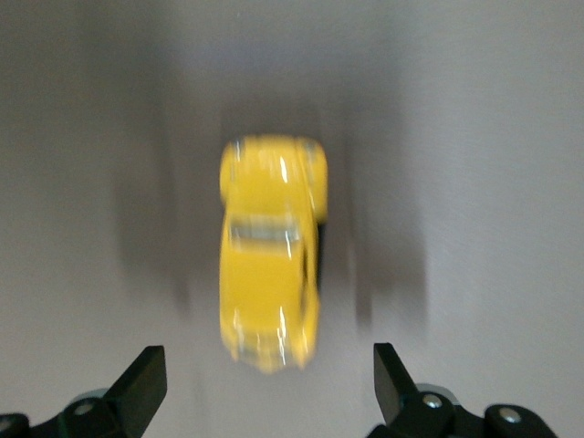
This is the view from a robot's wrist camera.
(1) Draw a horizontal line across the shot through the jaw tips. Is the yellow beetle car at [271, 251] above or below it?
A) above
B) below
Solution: A
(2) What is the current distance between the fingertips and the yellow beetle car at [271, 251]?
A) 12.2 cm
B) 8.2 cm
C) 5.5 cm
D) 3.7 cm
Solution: C
